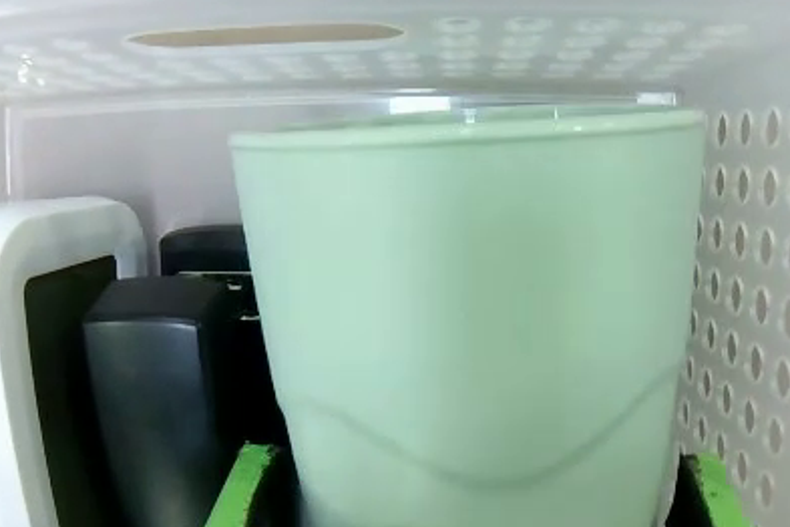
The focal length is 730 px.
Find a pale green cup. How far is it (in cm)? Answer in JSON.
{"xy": [473, 272], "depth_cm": 8.7}
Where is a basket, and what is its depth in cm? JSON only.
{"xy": [89, 51], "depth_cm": 13.6}
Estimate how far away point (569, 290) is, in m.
0.090
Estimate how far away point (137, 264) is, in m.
0.181
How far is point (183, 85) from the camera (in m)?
0.181
